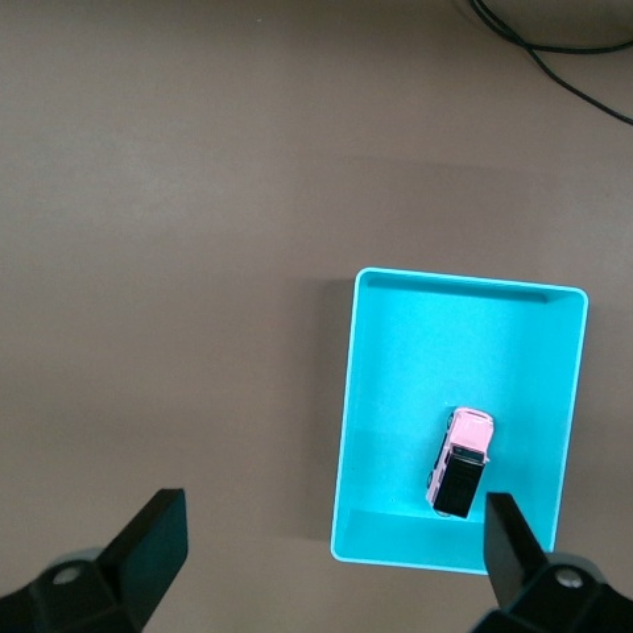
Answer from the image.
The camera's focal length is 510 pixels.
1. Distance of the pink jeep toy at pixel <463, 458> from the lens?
Roughly 586 millimeters
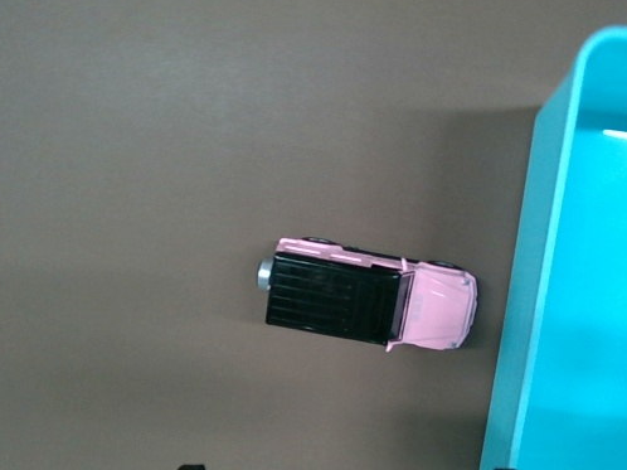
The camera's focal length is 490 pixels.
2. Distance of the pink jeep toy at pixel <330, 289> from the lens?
Roughly 274 millimeters
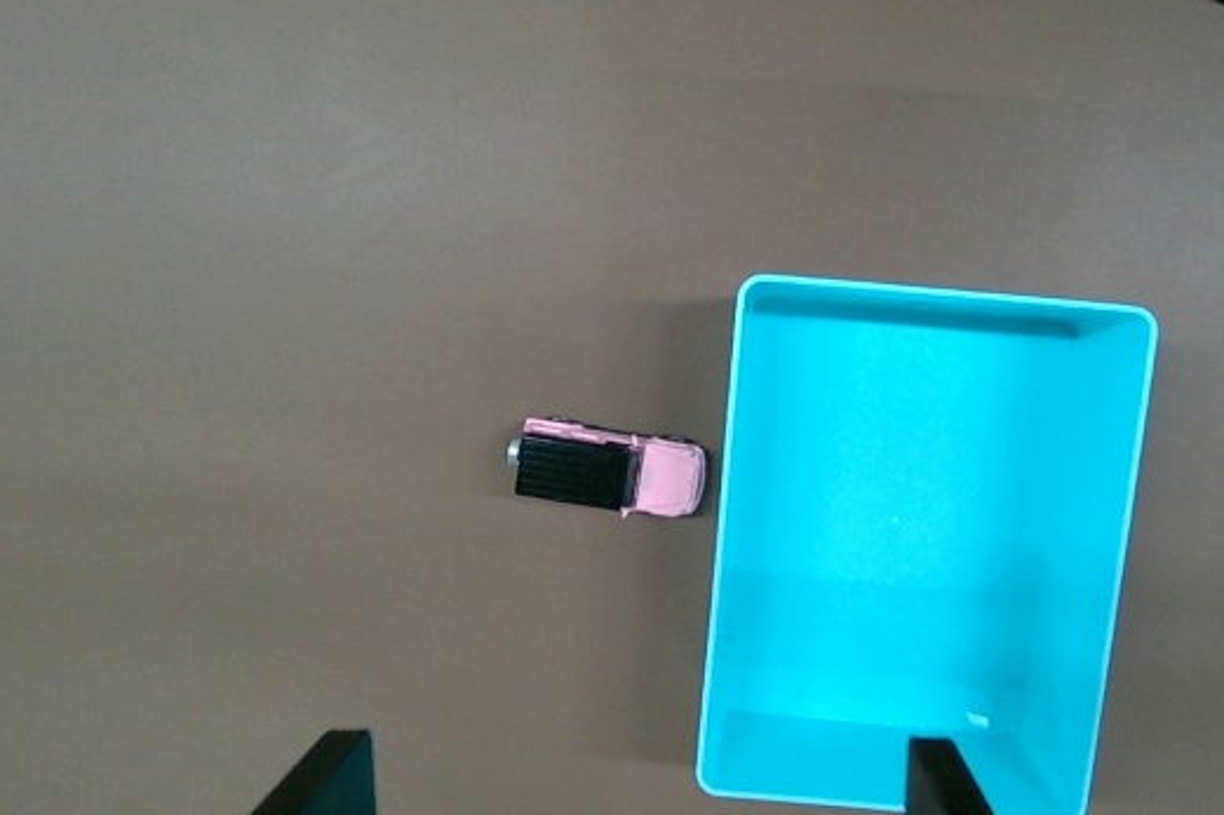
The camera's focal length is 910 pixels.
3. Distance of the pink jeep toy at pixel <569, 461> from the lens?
Roughly 596 millimeters
